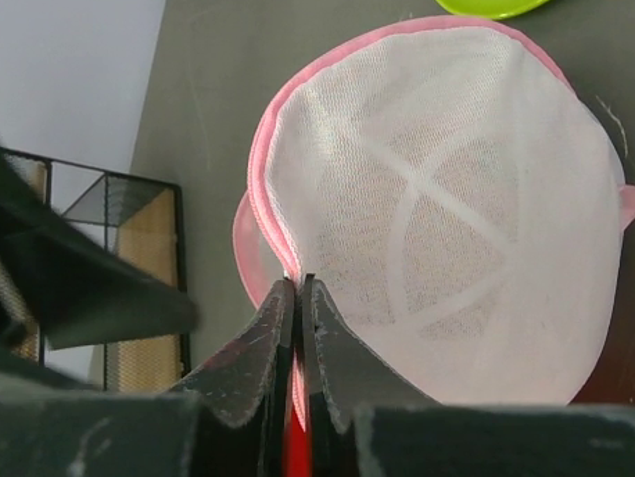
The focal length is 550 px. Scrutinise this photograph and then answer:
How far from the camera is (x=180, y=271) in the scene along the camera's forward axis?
25.20 inches

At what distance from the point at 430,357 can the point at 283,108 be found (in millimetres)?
85

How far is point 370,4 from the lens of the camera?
17.69 inches

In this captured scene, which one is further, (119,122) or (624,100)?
(119,122)

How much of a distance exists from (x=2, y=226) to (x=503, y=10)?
0.306m

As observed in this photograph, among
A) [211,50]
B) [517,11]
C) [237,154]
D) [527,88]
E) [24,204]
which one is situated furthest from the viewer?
[211,50]

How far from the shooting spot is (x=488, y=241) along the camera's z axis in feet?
0.558

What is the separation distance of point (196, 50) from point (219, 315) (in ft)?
1.139

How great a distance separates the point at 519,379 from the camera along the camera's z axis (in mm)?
179

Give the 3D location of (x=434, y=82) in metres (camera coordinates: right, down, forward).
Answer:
(0.036, -0.048, 0.165)

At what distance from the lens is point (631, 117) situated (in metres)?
0.287

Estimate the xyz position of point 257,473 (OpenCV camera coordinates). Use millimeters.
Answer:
(-5, 21, 50)

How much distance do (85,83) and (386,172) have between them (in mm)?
756

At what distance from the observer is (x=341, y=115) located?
15.6 centimetres

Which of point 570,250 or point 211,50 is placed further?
point 211,50

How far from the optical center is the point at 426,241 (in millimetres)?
164

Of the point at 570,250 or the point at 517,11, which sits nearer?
the point at 570,250

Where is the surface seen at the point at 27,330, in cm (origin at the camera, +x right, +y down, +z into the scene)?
(-12.9, 4.1, 24.0)

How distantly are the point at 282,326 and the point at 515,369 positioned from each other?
10.2 centimetres

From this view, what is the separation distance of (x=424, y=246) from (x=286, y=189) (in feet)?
0.152

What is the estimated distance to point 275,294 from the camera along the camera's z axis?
12.9 cm

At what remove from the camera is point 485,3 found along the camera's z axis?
35.1 centimetres

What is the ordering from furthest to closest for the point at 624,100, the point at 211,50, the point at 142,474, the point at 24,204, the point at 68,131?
the point at 68,131
the point at 211,50
the point at 624,100
the point at 24,204
the point at 142,474
